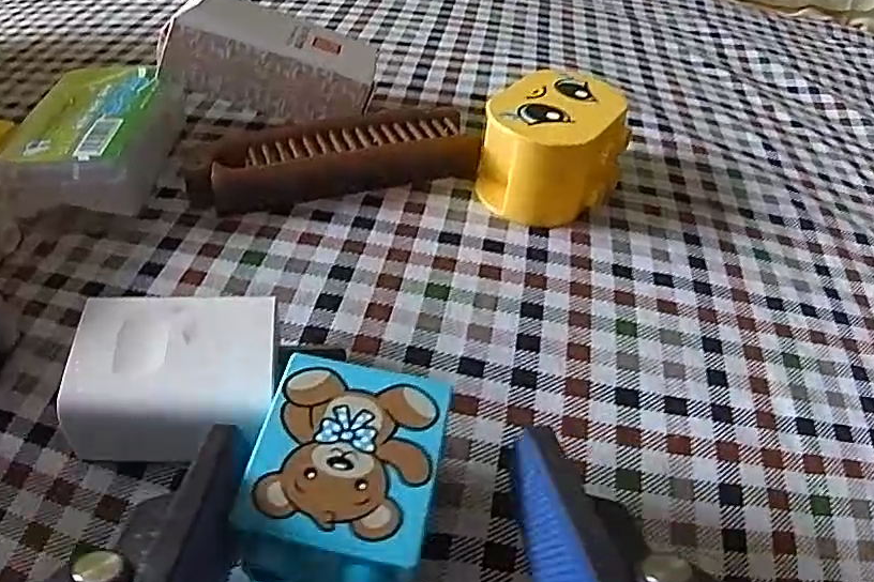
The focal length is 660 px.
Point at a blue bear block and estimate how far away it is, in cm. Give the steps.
Location: (330, 512)
Edges: (246, 472), (429, 512)
Apparent size = sqrt((429 - 246)^2 + (512 - 472)^2) = 187 px
True size: about 3.1 cm
Depth = focal length * true size / apparent size = 660 * 3.1 / 187 = 10.9 cm
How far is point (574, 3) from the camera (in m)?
0.37
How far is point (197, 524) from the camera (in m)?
0.09
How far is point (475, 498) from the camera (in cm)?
13.4
